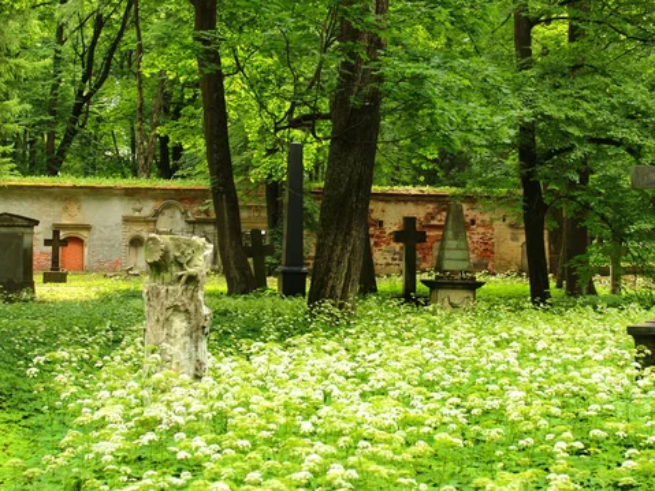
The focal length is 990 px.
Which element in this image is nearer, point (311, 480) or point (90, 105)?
point (311, 480)

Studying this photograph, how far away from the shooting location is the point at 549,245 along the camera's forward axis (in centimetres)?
3213

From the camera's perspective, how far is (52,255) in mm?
29851

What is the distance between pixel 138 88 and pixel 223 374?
29.4 metres

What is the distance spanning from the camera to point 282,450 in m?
6.12

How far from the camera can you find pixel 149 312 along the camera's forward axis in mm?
8687

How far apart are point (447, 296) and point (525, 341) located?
22.7 feet

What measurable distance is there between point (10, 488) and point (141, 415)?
98 centimetres

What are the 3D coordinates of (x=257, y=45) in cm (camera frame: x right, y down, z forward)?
(-106, -303, 1509)

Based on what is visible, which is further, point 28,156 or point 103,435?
point 28,156

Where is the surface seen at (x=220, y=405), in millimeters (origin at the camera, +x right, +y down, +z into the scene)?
(-732, 1098, 6845)

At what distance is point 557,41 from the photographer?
2263 cm

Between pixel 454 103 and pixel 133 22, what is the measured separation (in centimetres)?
2547

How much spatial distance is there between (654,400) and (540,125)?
10.3m

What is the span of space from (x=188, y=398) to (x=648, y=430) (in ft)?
10.2

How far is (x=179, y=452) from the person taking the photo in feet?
19.2

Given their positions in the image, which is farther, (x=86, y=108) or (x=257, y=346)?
(x=86, y=108)

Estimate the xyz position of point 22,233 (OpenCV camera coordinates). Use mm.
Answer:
(-6066, -245, 19924)

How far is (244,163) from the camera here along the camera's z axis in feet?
92.8

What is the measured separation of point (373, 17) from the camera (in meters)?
12.9

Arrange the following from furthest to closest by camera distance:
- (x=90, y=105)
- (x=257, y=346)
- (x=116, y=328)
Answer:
(x=90, y=105), (x=116, y=328), (x=257, y=346)

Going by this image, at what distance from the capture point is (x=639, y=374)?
8.30m

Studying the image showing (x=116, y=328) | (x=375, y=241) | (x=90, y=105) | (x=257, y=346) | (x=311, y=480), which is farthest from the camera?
(x=90, y=105)
